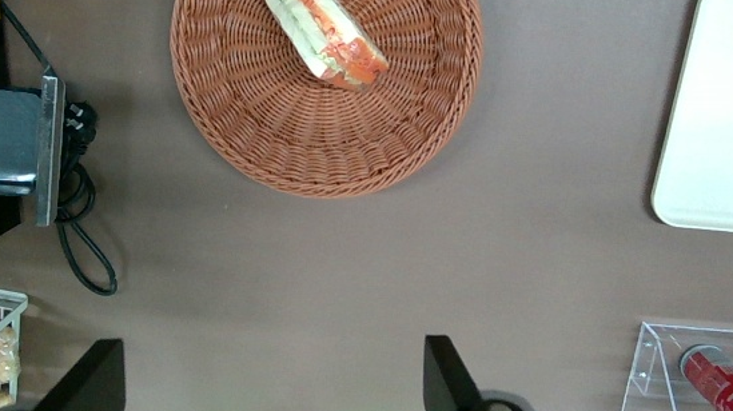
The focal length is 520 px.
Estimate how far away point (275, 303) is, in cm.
61.5
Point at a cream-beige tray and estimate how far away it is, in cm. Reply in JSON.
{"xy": [725, 112], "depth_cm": 53.6}
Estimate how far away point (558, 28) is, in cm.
52.7
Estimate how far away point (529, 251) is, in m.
0.585
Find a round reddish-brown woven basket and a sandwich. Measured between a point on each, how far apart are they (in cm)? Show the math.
Round reddish-brown woven basket: pixel (433, 99), depth ~ 52.3 cm
Sandwich: pixel (319, 27), depth ~ 42.5 cm
Offset across the image ~ 12.0 cm
Depth offset = 52.3 - 42.5 = 9.8 cm
Total distance = sqrt(offset across the image**2 + depth offset**2) = sqrt(12.0**2 + 9.8**2) = 15.5 cm
